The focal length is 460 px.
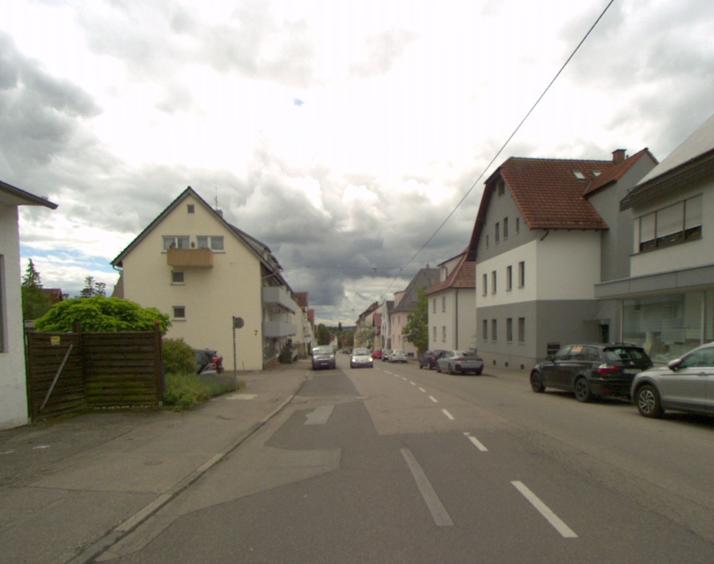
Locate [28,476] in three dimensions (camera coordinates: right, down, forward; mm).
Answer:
(-4444, 2659, 6122)

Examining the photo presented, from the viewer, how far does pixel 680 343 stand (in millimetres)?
14864

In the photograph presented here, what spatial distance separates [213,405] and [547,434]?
9.38 m

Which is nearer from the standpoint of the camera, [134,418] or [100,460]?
[100,460]

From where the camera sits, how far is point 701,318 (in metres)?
14.0

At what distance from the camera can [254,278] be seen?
119 feet

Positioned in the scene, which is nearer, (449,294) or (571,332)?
(571,332)

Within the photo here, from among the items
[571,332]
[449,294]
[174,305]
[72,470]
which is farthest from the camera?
[449,294]

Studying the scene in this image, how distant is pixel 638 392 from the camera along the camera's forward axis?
9.25 metres

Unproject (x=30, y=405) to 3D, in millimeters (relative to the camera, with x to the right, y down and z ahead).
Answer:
(-6405, 2472, 9102)

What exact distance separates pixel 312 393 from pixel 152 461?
10.6 meters

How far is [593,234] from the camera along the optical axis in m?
24.9

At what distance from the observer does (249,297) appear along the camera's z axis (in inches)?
1416

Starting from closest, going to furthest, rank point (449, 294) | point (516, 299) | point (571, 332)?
point (571, 332) → point (516, 299) → point (449, 294)

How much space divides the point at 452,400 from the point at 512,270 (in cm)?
1755

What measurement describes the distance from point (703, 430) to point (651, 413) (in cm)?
96

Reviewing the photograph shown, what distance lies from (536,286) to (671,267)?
9.13m

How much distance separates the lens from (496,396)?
13.8 m

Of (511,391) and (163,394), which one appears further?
(511,391)

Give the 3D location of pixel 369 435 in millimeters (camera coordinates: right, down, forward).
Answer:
(283, 2971, 8474)

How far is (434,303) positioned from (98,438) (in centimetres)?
4242

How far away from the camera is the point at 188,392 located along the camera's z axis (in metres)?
12.0

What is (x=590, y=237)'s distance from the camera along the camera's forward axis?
24.8 meters
